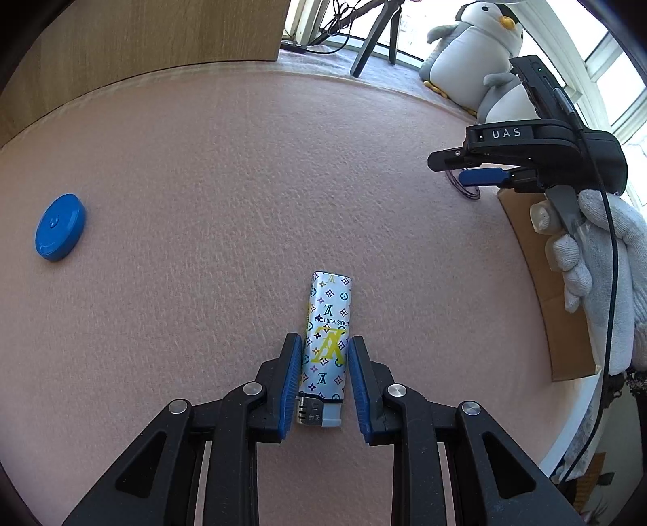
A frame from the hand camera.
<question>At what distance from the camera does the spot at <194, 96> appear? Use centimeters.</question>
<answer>17.8 cm</answer>
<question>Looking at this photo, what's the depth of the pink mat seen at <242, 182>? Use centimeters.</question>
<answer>15.5 cm</answer>
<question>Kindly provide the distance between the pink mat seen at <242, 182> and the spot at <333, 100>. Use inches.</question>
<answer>6.3 in</answer>
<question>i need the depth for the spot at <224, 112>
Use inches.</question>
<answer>6.9 in</answer>
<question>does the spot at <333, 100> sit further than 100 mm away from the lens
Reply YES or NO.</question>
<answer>YES</answer>
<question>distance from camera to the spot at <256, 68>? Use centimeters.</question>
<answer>22.3 cm</answer>
